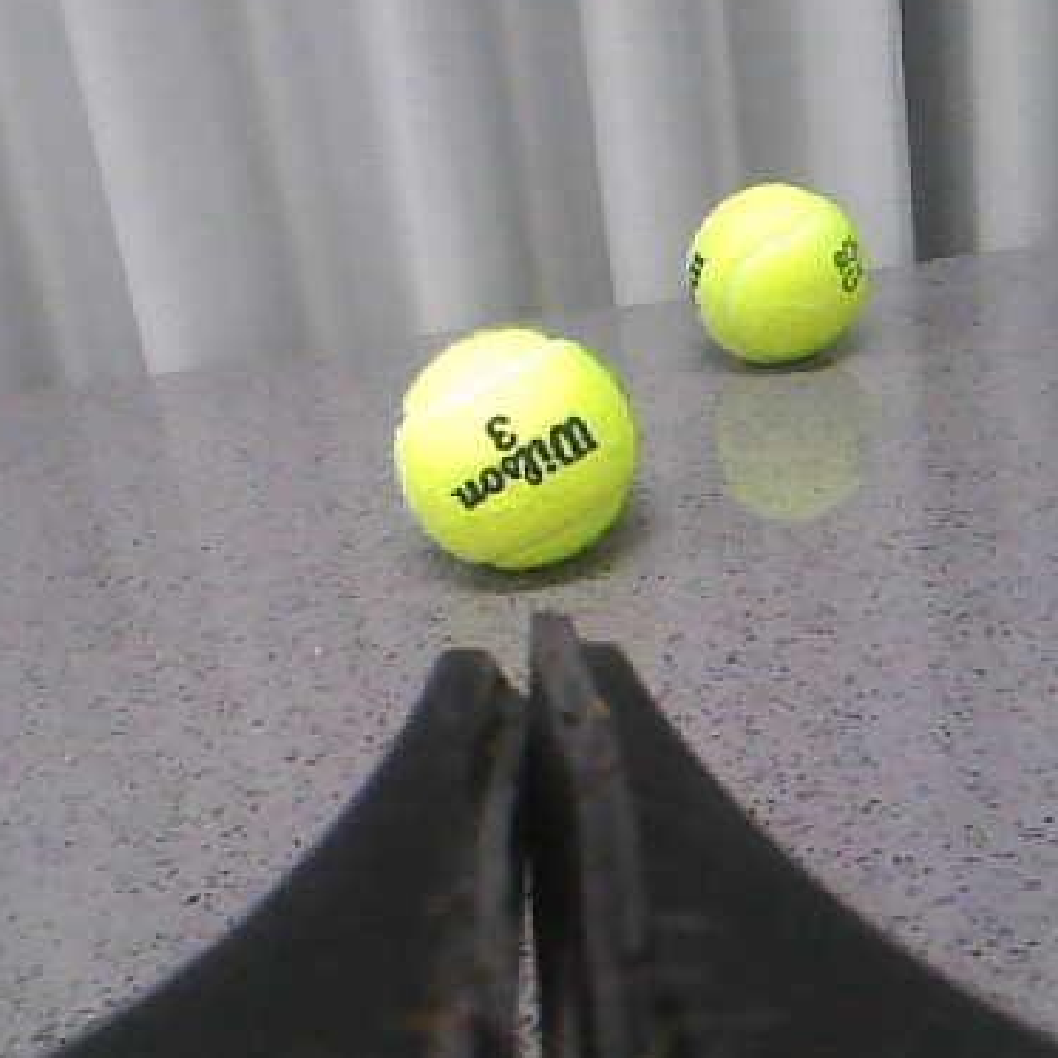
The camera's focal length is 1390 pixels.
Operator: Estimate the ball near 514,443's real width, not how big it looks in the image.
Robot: 6.6 centimetres
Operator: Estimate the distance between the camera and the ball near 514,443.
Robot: 36.6 centimetres
